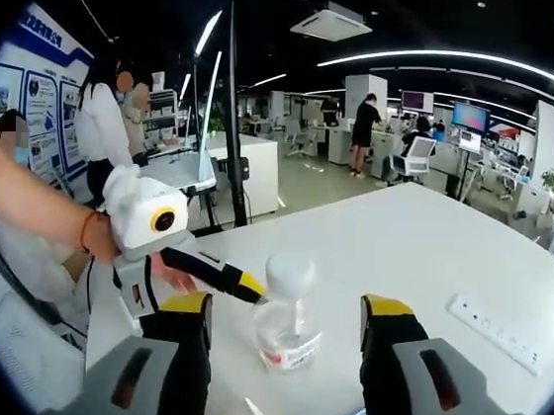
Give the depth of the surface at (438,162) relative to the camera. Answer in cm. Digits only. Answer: 338.6
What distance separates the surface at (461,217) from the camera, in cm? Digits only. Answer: 50.9
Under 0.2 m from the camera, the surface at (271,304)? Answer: yes
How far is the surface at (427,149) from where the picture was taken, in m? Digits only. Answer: 2.194
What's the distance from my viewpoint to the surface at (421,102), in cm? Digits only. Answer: 234.2
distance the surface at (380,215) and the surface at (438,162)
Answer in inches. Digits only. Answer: 170.1
